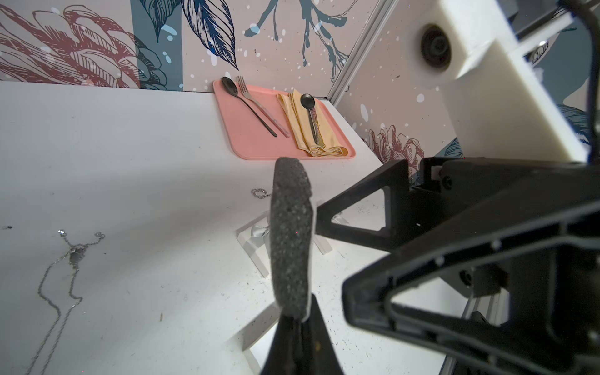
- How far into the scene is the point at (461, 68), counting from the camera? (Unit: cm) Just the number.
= 9.6
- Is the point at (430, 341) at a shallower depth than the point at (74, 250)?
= yep
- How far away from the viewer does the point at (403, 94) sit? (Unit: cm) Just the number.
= 69.1
